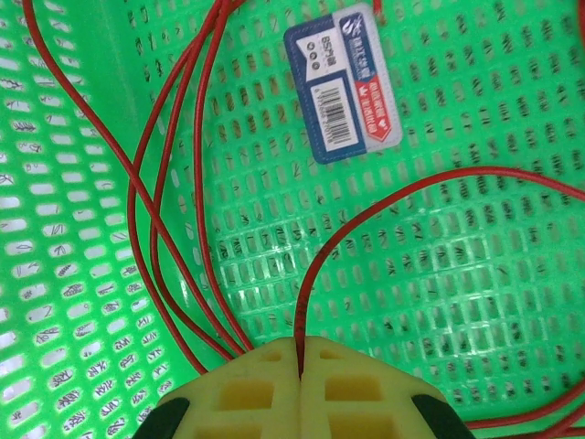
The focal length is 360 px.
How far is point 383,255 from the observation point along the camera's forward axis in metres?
0.143

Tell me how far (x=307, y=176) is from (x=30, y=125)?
9.9cm

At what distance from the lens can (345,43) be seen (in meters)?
0.135

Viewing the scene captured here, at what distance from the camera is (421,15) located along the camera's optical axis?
131 mm

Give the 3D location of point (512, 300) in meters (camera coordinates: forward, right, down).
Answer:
(0.136, 0.083, 0.031)

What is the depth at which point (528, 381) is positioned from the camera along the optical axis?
13.8 cm

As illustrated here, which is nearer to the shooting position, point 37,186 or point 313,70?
point 37,186

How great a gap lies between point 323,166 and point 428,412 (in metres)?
0.100

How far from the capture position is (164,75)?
15.1 cm

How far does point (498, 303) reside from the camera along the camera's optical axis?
0.449 ft

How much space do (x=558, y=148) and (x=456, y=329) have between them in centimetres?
7.7

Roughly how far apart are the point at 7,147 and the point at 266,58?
95 mm

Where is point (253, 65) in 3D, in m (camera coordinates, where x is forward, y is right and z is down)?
(0.144, -0.017, -0.062)

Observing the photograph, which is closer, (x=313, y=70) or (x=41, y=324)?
(x=41, y=324)

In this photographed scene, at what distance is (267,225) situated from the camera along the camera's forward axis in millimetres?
150

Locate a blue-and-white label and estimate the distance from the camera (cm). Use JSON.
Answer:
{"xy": [343, 82], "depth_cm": 13.7}

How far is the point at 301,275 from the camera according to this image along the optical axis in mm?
150

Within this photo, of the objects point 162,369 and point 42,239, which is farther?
point 162,369
